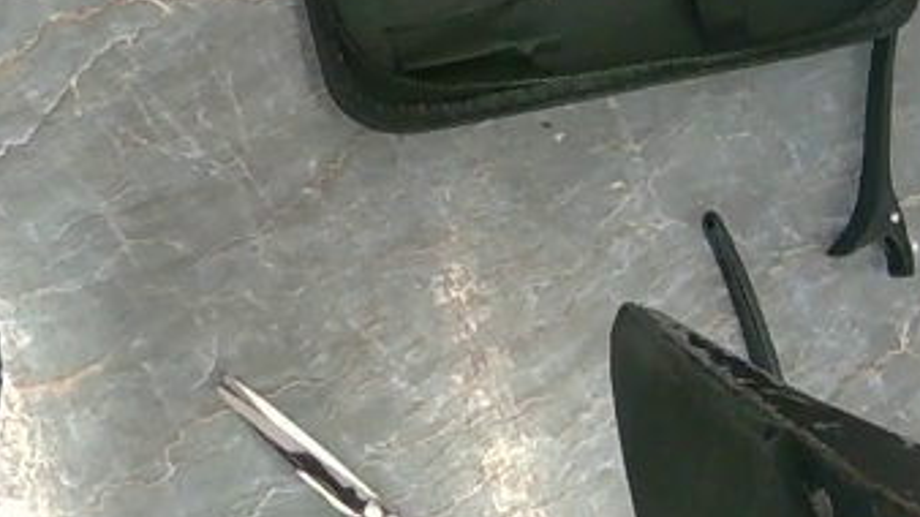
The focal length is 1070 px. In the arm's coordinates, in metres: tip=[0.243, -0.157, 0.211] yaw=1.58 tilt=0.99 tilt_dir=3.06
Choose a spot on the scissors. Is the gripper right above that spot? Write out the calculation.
Scissors: at (319, 472)
Where the gripper would land: (227, 327)
Error right in the image ≈ 0.031 m
Error up in the image ≈ -0.047 m
Image right, in the arm's axes = (cos(yaw), sin(yaw)) = (cos(1.58), sin(1.58)) = (-0.009, 1.000)
Image up, in the arm's axes = (-sin(yaw), cos(yaw)) = (-1.000, -0.009)
Move = error right × image right + error up × image up = 0.031 × (-0.009, 1.000) + (-0.047) × (-1.000, -0.009) = (0.047, 0.031) m
Goal = tip + move = (0.243, -0.157) + (0.047, 0.031) = (0.290, -0.126) m
Distance to move = √(0.047² + 0.031²) = 0.056 m
Lined up (within 0.02 m)? 0.056 ≥ 0.02, so no
